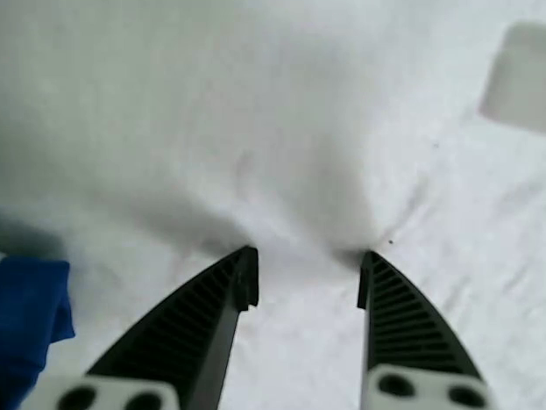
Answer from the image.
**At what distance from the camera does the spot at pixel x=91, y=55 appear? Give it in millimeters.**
100 mm

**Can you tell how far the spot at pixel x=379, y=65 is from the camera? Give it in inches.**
3.9 in

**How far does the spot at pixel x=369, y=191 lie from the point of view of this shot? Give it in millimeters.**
121 mm

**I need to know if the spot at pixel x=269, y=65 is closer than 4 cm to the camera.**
no

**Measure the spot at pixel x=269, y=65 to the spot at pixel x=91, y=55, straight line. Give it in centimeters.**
4.5 cm

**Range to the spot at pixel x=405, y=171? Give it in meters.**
0.117 m

